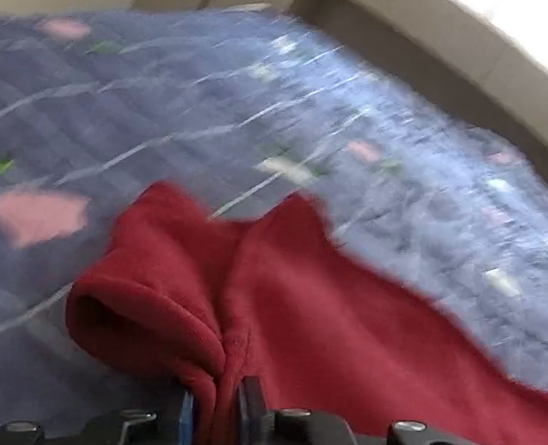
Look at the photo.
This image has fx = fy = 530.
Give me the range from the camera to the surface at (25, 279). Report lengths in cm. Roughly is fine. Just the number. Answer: 19
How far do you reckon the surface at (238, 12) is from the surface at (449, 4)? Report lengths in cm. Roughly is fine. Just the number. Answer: 100
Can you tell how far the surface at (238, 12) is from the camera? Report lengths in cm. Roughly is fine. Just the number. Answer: 97
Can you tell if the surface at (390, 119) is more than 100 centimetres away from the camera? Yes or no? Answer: No
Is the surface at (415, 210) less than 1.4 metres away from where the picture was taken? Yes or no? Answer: Yes
